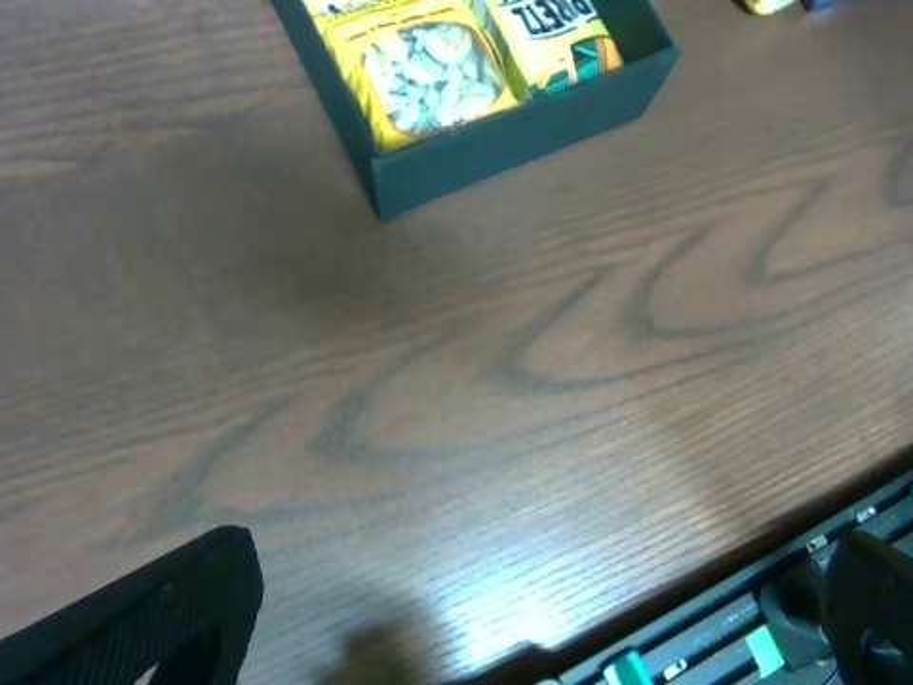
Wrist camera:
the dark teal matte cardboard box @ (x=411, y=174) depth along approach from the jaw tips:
0.29 m
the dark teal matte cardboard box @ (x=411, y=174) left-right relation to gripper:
left
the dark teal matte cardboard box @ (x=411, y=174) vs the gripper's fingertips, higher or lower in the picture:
higher
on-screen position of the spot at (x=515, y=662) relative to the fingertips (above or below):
below
